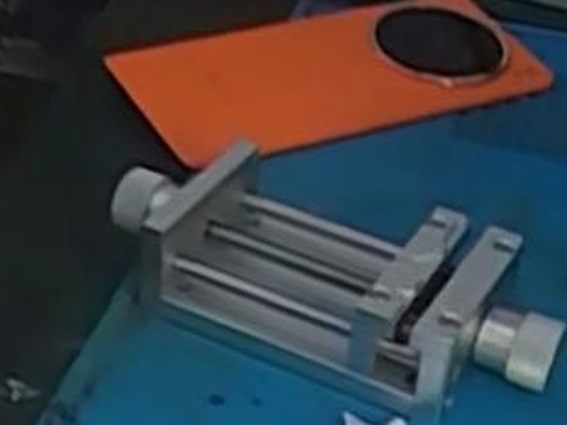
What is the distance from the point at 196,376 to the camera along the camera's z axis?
1.263 feet

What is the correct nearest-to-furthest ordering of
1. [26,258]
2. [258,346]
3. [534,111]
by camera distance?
1. [258,346]
2. [26,258]
3. [534,111]

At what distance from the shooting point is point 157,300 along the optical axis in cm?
40.3

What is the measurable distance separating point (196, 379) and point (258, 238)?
55mm

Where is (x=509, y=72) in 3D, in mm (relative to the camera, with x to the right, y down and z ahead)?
(88, -55, 534)

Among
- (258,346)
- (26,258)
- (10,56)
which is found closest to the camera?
(258,346)

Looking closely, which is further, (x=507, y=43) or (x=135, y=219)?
(x=507, y=43)

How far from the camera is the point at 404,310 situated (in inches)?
14.71

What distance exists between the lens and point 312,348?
384 mm

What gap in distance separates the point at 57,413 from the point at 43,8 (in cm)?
67.4

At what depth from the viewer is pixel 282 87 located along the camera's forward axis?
0.551 m

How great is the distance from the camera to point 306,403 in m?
0.376

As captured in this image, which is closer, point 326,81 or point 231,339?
point 231,339

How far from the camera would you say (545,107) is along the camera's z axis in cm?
52.0

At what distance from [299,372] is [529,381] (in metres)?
0.065

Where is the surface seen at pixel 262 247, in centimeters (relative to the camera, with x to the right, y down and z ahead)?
(-0.6, 1.1, 41.4)

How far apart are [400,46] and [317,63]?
1.36 inches

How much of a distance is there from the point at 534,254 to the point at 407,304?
8.5cm

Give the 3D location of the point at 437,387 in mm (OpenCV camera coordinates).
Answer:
(42, 48, 373)

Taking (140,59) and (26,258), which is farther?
(140,59)

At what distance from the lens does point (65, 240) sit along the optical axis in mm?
436

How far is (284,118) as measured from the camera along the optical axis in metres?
0.557

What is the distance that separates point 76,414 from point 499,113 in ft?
0.726
